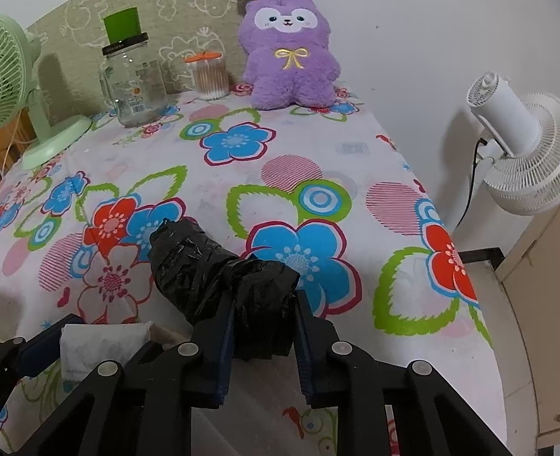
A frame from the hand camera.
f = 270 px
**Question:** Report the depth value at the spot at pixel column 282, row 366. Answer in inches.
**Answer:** 4.9 inches

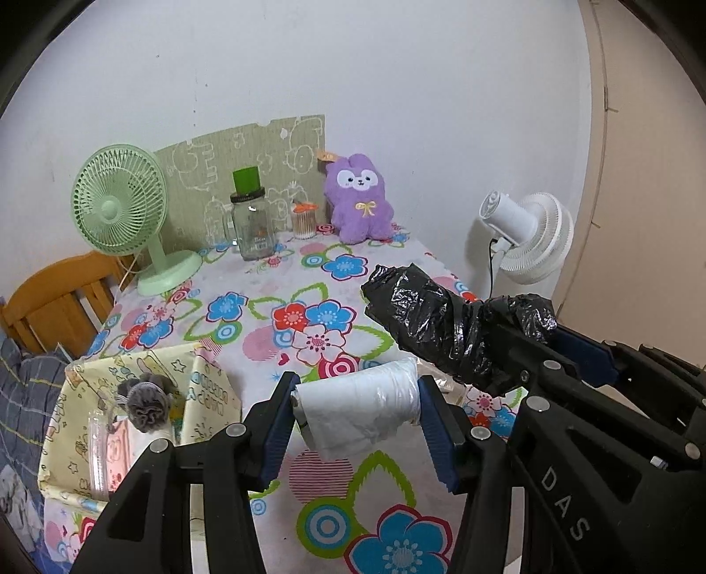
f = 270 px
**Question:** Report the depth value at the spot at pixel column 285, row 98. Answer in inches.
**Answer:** 18.2 inches

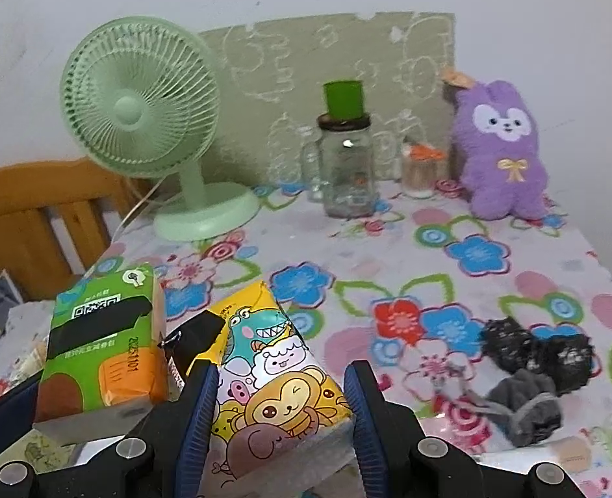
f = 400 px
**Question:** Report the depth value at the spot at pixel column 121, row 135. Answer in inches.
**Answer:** 17.2 inches

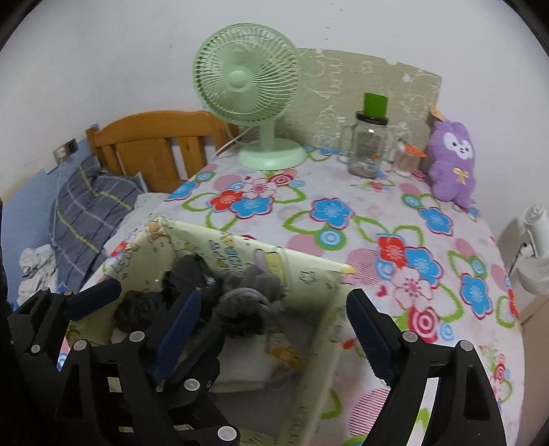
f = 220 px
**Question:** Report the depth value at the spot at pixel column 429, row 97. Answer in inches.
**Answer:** 15.1 inches

